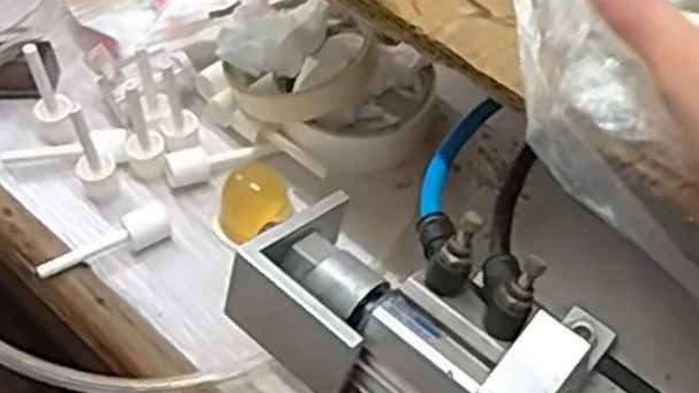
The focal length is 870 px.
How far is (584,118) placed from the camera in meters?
0.284

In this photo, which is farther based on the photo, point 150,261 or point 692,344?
point 150,261

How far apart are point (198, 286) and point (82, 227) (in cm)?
7.7

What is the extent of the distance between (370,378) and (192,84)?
0.238m

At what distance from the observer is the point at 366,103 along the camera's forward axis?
498mm

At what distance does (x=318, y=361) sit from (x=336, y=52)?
0.218 metres

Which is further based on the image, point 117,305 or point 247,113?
point 247,113

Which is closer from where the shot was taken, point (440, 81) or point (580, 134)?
point (580, 134)

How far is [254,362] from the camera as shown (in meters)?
0.396

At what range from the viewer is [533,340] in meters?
0.290

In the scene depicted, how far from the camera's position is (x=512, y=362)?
29.0 cm

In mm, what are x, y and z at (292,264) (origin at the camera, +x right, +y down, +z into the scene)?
(-23, 27, 350)

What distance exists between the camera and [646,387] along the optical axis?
342 mm

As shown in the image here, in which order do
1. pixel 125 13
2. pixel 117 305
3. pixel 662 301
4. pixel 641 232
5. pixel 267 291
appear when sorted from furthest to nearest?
pixel 125 13 > pixel 117 305 > pixel 662 301 > pixel 267 291 > pixel 641 232

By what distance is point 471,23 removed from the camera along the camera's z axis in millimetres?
329

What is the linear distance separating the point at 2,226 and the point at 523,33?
28.4 cm

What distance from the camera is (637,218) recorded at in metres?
0.284

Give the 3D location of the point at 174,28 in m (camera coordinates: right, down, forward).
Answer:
(-0.098, -0.095, 0.494)

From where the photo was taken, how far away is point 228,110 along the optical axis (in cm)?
48.0

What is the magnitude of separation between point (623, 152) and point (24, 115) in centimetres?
35.5

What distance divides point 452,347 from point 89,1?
33.0 centimetres

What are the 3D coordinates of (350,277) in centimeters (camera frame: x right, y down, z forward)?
(0.0, 3.1, 34.1)

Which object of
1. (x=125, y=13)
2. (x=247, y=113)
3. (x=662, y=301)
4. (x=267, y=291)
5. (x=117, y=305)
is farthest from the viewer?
(x=125, y=13)
